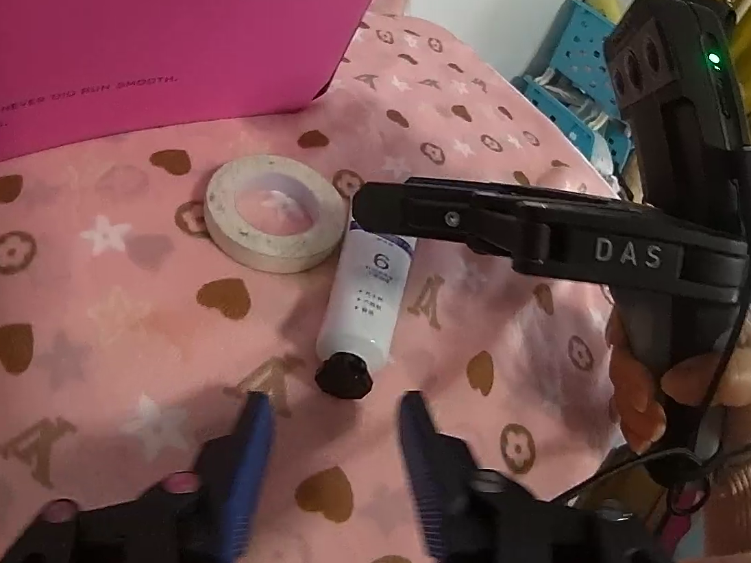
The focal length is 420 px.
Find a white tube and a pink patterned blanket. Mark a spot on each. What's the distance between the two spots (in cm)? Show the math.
White tube: pixel (366, 292), depth: about 14.5 cm
Pink patterned blanket: pixel (61, 361), depth: about 11.3 cm
Difference across the image: about 10.0 cm
Depth difference = 14.5 - 11.3 = 3.2 cm
Distance = sqrt(difference across the image^2 + depth difference^2) = sqrt(10.0^2 + 3.2^2) = 10.5 cm
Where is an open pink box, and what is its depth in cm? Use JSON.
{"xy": [75, 25], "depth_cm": 11.2}
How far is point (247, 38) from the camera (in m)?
0.165
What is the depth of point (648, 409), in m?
0.135
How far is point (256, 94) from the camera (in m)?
0.201
